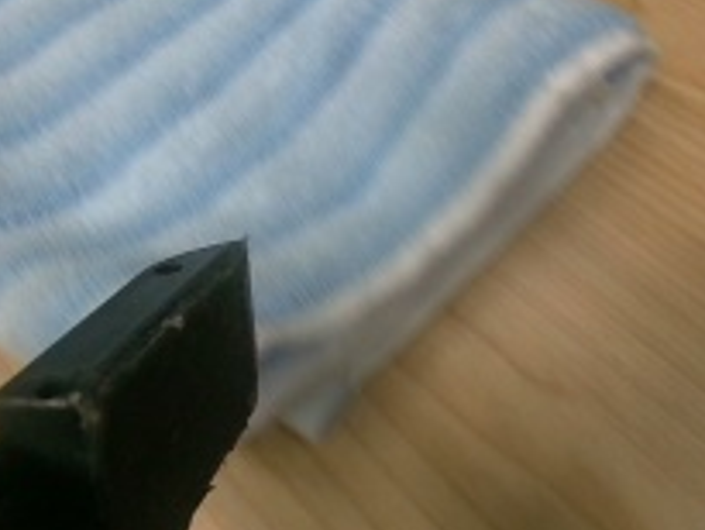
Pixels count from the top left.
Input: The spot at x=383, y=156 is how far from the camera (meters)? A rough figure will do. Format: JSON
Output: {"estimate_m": 0.15}
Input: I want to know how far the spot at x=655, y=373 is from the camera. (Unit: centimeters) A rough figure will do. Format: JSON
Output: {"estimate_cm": 14}
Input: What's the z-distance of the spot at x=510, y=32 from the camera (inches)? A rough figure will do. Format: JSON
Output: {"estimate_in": 6}
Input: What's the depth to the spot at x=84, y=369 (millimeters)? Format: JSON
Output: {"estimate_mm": 70}
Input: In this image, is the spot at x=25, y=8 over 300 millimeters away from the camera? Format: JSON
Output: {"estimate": false}
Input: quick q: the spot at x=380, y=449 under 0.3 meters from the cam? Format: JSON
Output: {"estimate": true}
